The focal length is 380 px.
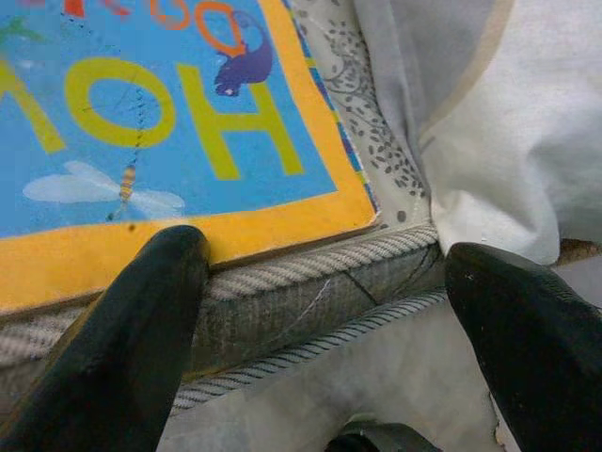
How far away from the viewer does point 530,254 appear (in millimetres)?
143

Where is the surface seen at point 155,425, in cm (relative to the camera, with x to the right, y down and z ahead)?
(-2.7, 3.7, 7.1)

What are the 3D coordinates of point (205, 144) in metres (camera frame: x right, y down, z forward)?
(-0.030, -0.025, 0.119)

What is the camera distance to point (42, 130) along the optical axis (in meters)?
0.097

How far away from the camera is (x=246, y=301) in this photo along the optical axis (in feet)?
0.356

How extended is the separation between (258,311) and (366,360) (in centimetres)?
60.4

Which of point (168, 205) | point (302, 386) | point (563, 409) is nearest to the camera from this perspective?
point (563, 409)

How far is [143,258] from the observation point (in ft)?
0.257

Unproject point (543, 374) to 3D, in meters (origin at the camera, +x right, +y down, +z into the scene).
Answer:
(0.041, 0.025, 0.065)

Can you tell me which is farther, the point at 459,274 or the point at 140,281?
the point at 459,274

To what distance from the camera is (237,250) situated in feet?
0.362

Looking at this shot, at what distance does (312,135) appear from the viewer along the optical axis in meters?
0.144

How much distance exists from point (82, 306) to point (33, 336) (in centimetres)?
1.1

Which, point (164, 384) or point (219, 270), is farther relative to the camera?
point (219, 270)

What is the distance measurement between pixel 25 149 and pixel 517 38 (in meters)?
0.157

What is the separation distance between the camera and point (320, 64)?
6.64 inches

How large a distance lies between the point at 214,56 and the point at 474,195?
11.1 centimetres

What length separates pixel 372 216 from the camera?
146 millimetres

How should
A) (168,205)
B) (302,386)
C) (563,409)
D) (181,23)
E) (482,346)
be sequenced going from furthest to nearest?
(302,386), (181,23), (168,205), (482,346), (563,409)

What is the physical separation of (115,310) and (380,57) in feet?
0.543

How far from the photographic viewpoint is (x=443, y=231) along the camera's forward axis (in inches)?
6.16

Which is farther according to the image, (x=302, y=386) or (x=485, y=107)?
(x=302, y=386)
